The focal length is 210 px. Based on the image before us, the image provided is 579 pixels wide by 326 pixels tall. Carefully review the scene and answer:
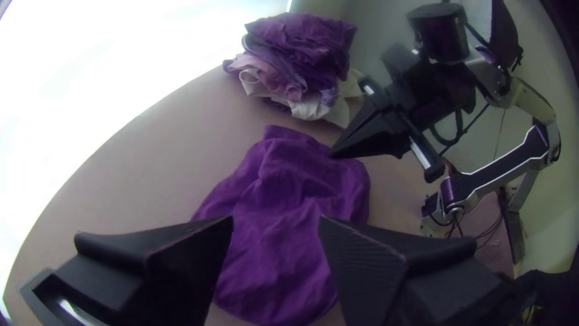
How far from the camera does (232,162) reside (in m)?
0.374

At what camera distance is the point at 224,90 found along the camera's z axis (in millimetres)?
471

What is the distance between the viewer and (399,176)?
0.442 metres

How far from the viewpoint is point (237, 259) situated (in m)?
0.231

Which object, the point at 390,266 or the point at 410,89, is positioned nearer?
the point at 390,266

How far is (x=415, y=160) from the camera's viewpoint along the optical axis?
0.490 m

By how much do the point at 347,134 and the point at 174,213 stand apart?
0.279 metres

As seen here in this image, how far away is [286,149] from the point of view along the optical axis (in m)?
0.312

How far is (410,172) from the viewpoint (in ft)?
1.506

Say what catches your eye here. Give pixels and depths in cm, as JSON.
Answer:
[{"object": "shirt", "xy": [286, 187], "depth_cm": 29.2}]

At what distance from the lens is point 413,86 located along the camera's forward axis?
155 mm

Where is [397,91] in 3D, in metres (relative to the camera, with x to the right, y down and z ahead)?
(0.131, -0.081, 0.185)

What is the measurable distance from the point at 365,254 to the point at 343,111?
476 mm

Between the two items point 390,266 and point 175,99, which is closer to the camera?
point 390,266

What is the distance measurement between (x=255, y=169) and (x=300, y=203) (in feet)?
0.273

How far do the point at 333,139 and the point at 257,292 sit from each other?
0.356 metres

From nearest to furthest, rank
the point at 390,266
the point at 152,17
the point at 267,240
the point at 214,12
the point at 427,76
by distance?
the point at 390,266 < the point at 427,76 < the point at 267,240 < the point at 152,17 < the point at 214,12

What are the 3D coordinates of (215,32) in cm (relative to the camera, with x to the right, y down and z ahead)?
(-19.4, -43.7, 55.4)
